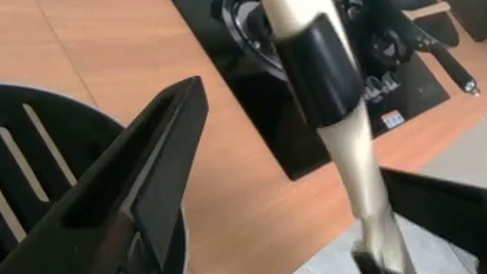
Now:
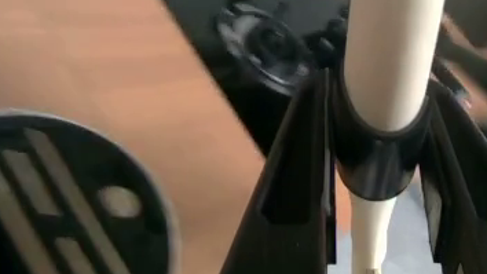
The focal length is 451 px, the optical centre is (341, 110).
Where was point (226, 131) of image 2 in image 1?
[229, 121]
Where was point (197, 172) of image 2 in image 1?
[200, 164]
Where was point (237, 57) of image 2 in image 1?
[240, 43]
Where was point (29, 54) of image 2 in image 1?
[21, 36]
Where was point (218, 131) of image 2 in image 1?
[220, 121]
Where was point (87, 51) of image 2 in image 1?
[83, 34]
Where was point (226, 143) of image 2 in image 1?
[229, 134]
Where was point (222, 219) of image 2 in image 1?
[226, 213]
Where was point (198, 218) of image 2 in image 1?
[202, 211]
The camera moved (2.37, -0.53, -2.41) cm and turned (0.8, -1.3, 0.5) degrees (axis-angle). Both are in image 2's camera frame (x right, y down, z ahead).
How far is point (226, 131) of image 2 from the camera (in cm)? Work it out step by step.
Same point in image 1: (229, 121)
Lens distortion: small
Corrected for the turn = (229, 121) rotated by (-0.8, 1.3, -0.5) degrees = (240, 128)
Parallax in x = 240 - 226 = 14 px
Pixels from centre = 240 - 341 = -101 px
Depth = (focal length * move right - pixels from centre * move ahead) / parallax = (451 * 2.37 - (-101) * (-2.41)) / 14 = (1068.87 - 243.41) / 14 = 825.46 / 14 = 59.0 cm
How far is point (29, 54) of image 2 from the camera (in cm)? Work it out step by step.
Same point in image 1: (21, 36)
Lens distortion: small
Corrected for the turn = (21, 36) rotated by (-0.8, 1.3, -0.5) degrees = (36, 46)
Parallax in y = 46 - 54 = -8 px, too small to triangulate
Estimated depth: about 47.6 cm
